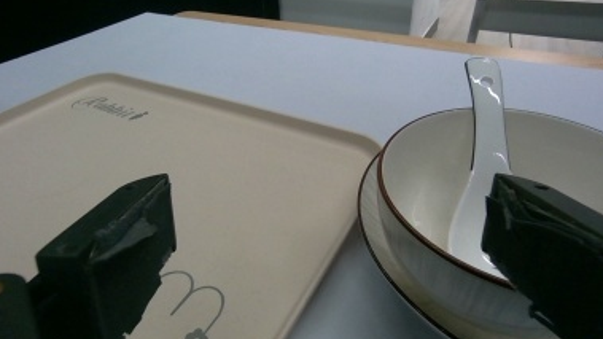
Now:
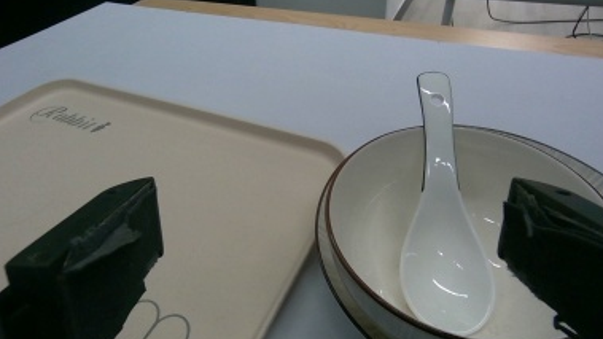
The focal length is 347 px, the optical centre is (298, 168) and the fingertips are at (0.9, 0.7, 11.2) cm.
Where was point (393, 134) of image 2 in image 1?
[442, 114]
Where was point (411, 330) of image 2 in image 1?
[476, 283]
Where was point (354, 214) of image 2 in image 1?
[401, 192]
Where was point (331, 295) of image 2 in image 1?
[377, 270]
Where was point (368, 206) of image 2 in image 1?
[413, 185]
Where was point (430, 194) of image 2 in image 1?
[479, 177]
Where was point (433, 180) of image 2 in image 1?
[482, 164]
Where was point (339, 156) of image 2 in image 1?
[374, 150]
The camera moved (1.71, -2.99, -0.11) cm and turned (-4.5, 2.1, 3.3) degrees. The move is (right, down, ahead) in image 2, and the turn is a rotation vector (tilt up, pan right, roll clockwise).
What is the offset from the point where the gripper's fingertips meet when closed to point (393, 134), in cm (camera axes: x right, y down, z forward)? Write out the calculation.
Same point in image 1: (442, 114)
Lens distortion: small
Without the rotation = (442, 114) rotated by (4.5, -2.1, -3.3) degrees = (425, 79)
Shift in y = 79 - 134 = -55 px
Pixels from centre = 79 - 168 = -89 px
Depth = (focal length * move down - pixels from centre * move ahead) / shift = (347 * (-2.99) - (-89) * (-0.11)) / (-55) = (-1037.53 - 9.79) / (-55) = -1047.32 / (-55) = 19.0 cm
Right of the camera = (x - centre x) * depth / focal length = (393 - 298) * 19.0 / 347 = 5.2 cm
Down from the camera = (y - centre y) * depth / focal length = (134 - 168) * 19.0 / 347 = -1.9 cm
Offset = (right, down, depth) - fingertips = (5.2, -1.9, 19.0) - (0.9, 0.7, 11.2) = (4.3, -2.6, 7.8) cm
Between the fingers? no
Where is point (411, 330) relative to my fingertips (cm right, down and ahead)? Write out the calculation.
Same point in image 1: (476, 283)
Lens distortion: small
Without the rotation = (476, 283) rotated by (4.5, -2.1, -3.3) degrees = (462, 242)
Shift in y = 242 - 330 = -88 px
Pixels from centre = 242 - 168 = 74 px
Depth = (focal length * move down - pixels from centre * move ahead) / shift = (347 * (-2.99) - 74 * (-0.11)) / (-88) = (-1037.53 - (-8.14)) / (-88) = -1029.39 / (-88) = 11.7 cm
Right of the camera = (x - centre x) * depth / focal length = (411 - 298) * 11.7 / 347 = 3.8 cm
Down from the camera = (y - centre y) * depth / focal length = (330 - 168) * 11.7 / 347 = 5.5 cm
Offset = (right, down, depth) - fingertips = (3.8, 5.5, 11.7) - (0.9, 0.7, 11.2) = (2.9, 4.8, 0.5) cm
Between the fingers? no
